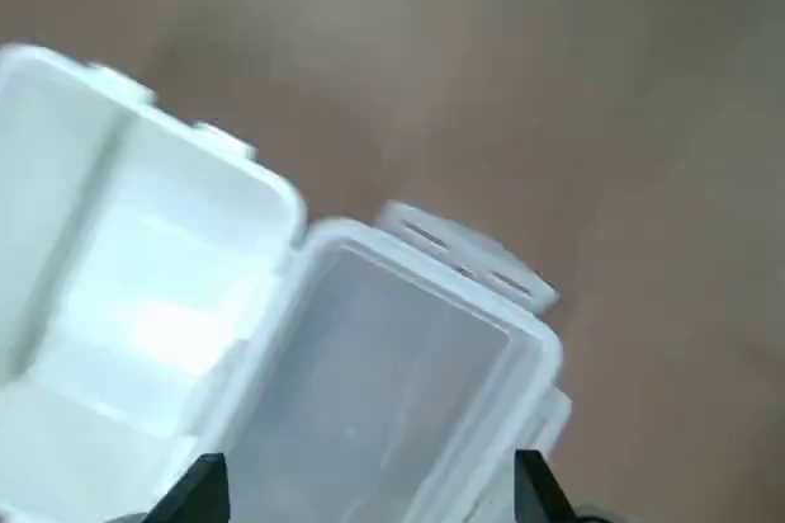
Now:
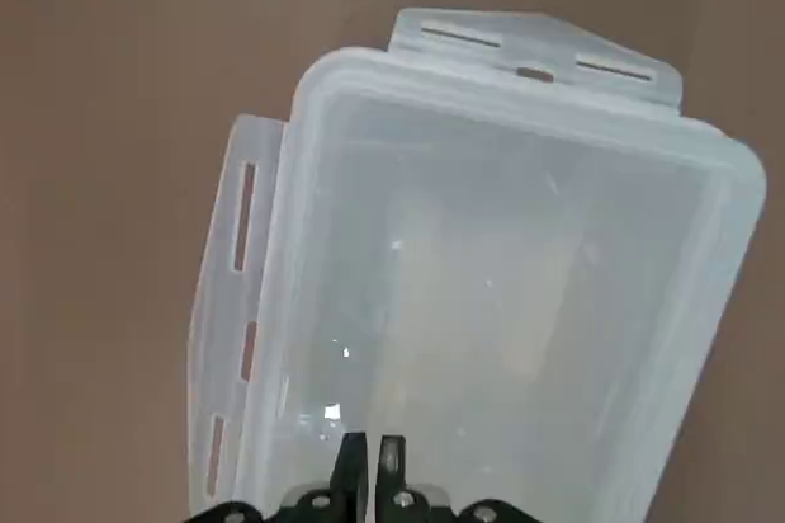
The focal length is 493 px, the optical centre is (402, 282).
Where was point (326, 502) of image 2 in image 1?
on the gripper
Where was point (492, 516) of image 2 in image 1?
on the gripper
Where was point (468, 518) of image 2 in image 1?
on the gripper
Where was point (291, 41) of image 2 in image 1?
[63, 25]
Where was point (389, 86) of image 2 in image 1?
[50, 78]
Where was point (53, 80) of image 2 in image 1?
out of view
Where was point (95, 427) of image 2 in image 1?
out of view
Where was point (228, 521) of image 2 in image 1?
on the gripper
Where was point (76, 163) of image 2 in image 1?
out of view
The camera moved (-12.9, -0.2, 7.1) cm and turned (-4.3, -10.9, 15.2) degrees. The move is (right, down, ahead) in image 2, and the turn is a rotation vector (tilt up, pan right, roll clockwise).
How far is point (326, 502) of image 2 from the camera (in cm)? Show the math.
Same point in image 1: it moves with the camera, so can't triangulate
Depth ≈ 10.8 cm
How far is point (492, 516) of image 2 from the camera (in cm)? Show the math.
Same point in image 1: it moves with the camera, so can't triangulate
Depth ≈ 10.0 cm
